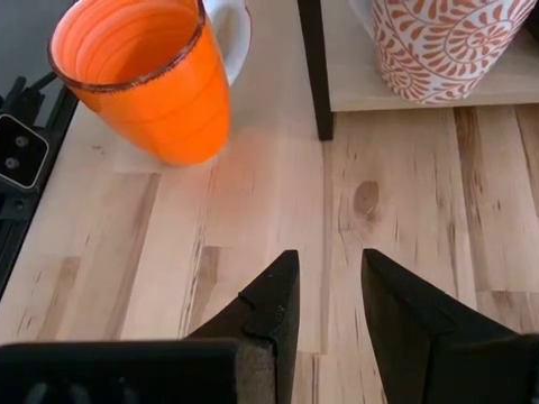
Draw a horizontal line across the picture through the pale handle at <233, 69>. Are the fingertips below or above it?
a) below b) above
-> a)
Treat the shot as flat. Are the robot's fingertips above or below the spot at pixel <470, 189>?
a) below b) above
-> a)
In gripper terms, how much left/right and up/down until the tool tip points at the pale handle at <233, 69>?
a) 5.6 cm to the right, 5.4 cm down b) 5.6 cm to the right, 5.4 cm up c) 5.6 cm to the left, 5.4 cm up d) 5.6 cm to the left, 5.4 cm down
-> c)
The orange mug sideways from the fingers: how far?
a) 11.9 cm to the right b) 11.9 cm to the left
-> b)
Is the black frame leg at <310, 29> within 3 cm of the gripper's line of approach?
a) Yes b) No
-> b)
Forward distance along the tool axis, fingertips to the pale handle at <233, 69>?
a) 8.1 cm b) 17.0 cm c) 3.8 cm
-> b)
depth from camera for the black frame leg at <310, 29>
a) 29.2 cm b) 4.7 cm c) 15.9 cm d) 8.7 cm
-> c)
